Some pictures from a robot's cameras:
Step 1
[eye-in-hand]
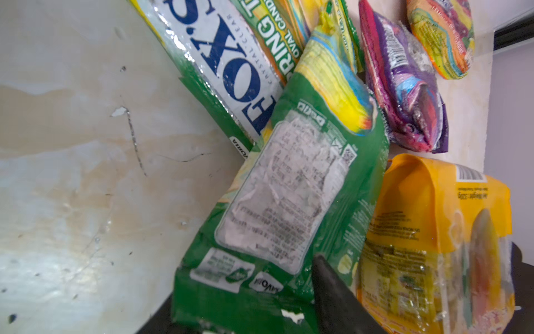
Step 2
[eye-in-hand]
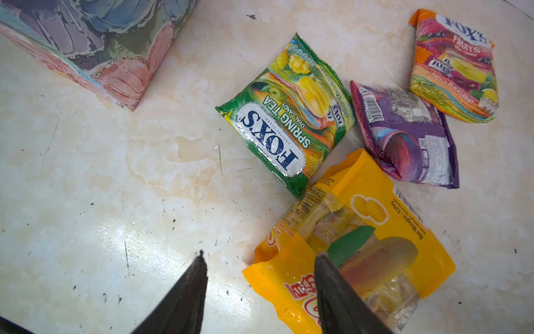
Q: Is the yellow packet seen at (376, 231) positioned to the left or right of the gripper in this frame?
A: right
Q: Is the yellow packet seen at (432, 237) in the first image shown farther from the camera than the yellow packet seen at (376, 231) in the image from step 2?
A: no
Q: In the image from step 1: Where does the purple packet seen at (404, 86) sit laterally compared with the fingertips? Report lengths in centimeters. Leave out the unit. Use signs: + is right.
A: 11.3
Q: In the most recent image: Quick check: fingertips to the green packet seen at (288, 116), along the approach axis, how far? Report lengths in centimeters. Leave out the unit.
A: 15.1
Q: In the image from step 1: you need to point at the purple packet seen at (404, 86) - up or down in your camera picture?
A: up
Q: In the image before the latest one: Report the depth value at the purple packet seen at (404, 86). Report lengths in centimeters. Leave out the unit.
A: 14.3
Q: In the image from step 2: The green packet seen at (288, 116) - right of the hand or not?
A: yes
